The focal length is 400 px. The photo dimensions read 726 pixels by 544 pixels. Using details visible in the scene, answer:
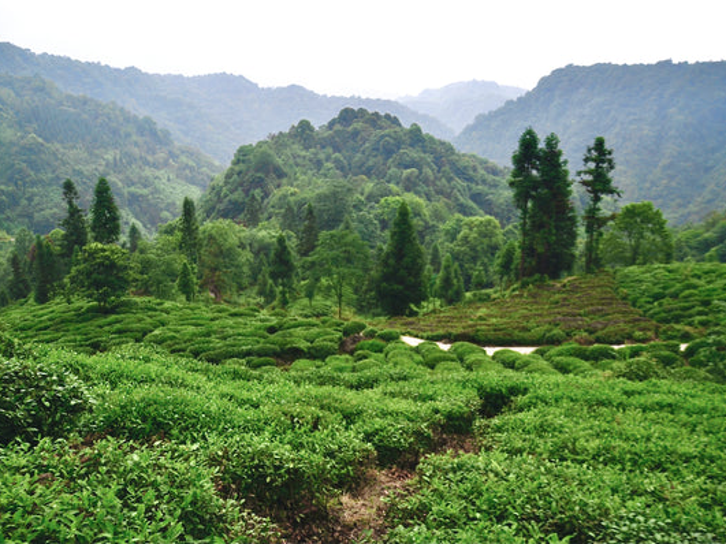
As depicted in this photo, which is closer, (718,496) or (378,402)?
(718,496)

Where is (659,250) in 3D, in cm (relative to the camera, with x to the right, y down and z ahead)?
(2962, -209, 4061)

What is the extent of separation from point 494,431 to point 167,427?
5542mm

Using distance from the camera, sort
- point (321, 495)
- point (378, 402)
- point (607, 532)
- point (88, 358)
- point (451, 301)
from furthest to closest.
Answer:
1. point (451, 301)
2. point (88, 358)
3. point (378, 402)
4. point (321, 495)
5. point (607, 532)

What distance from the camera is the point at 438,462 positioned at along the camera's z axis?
5656 mm

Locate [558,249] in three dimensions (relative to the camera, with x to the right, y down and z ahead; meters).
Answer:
(18.38, -2.10, 38.13)

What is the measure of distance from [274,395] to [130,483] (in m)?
4.25

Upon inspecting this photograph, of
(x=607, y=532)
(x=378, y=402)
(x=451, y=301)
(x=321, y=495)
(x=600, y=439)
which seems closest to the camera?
(x=607, y=532)

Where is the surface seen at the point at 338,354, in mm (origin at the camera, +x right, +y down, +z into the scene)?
(-1080, 3628, 17611)

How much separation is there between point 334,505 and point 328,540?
1.49 ft

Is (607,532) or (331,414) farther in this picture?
(331,414)

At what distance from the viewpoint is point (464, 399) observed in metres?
8.48

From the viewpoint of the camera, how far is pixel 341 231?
30.5 metres

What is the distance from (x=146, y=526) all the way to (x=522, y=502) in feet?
12.7

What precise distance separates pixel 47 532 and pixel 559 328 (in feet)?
74.1

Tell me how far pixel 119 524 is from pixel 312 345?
47.5ft

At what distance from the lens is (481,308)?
3045 cm

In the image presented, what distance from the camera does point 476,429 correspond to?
781 centimetres

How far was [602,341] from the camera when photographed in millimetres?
19451

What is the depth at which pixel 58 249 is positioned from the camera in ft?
139

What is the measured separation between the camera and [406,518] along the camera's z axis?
188 inches

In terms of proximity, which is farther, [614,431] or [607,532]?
[614,431]

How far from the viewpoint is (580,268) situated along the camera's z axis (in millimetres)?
48191
